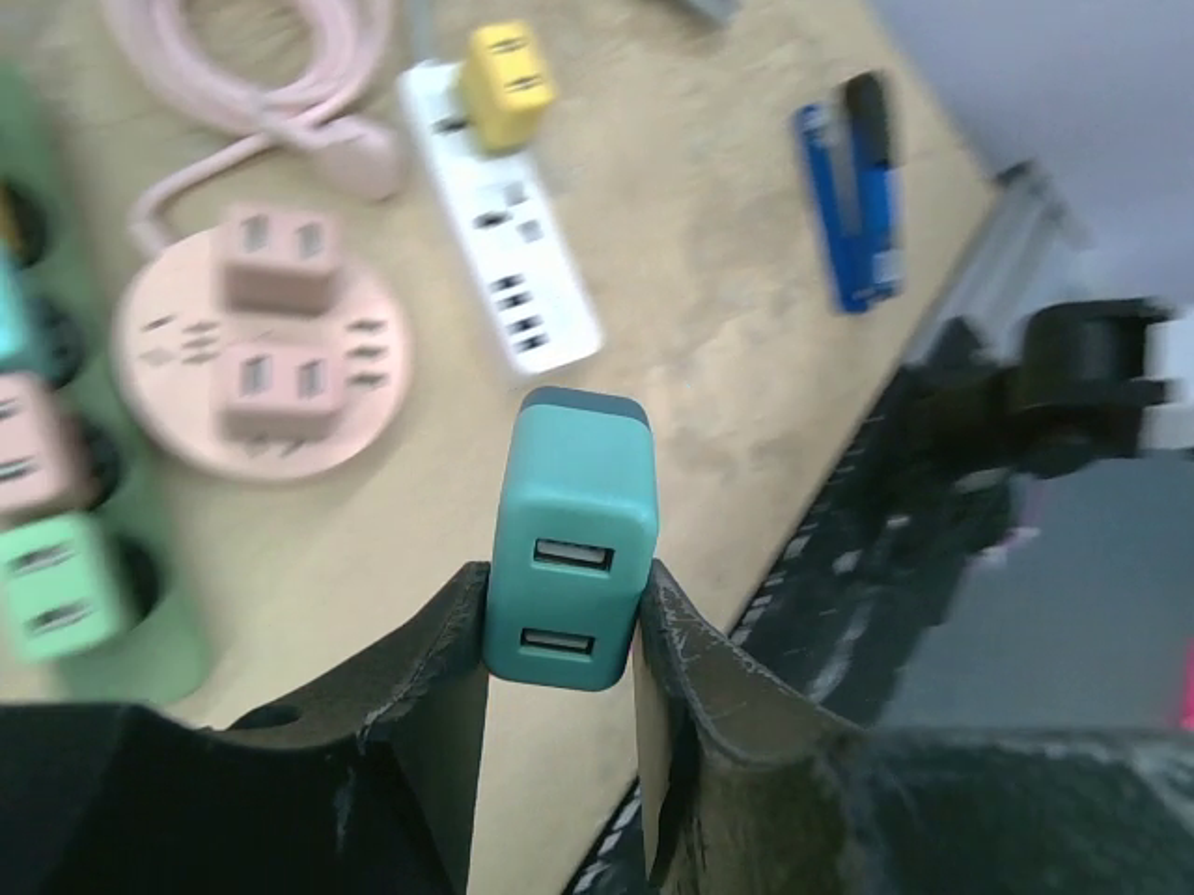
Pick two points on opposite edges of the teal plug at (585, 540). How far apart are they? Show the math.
Actual span ~ 2.5 cm
Edge pixels: (497, 529), (653, 550)
Apparent span = sqrt((653 - 497)**2 + (550 - 529)**2) = 157 px
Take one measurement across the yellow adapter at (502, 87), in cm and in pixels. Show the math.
Actual span ~ 4.4 cm
Edge pixels: (461, 101), (550, 71)
Apparent span = sqrt((550 - 461)**2 + (101 - 71)**2) = 94 px
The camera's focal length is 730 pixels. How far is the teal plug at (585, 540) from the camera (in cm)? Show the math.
Depth = focal length * actual span / apparent span = 730 * 2.5 / 157 = 11.6 cm
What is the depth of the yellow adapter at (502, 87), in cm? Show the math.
Depth = focal length * actual span / apparent span = 730 * 4.4 / 94 = 34.2 cm
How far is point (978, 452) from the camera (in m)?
0.45
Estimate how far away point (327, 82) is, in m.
0.33
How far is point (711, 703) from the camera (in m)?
0.08
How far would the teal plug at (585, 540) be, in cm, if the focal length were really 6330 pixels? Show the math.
Depth = focal length * actual span / apparent span = 6330 * 2.5 / 157 = 100.8 cm
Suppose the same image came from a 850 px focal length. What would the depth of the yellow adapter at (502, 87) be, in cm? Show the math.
Depth = focal length * actual span / apparent span = 850 * 4.4 / 94 = 39.8 cm
